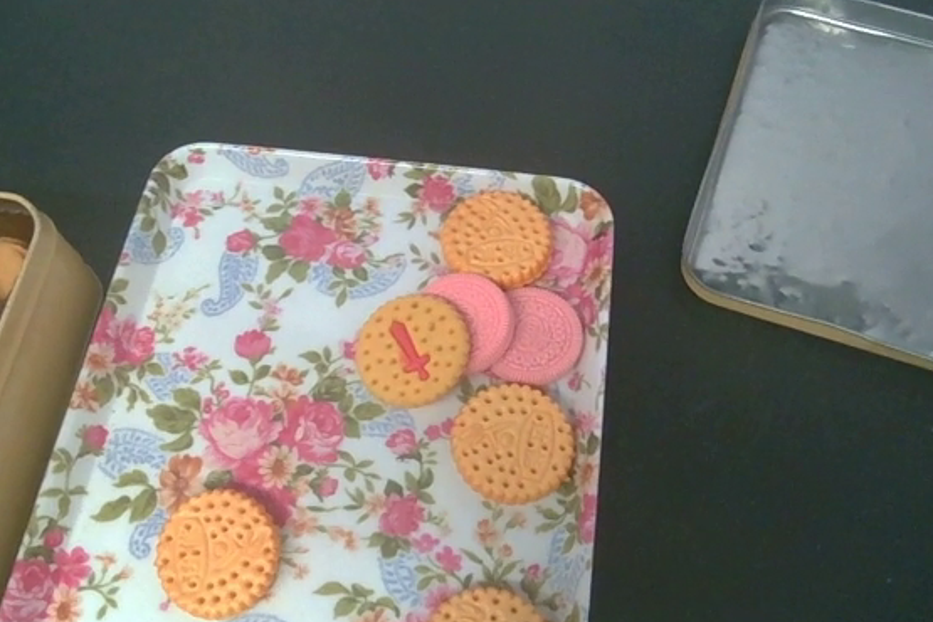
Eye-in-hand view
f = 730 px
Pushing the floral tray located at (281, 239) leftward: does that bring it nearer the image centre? no
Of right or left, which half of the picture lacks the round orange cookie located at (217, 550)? right
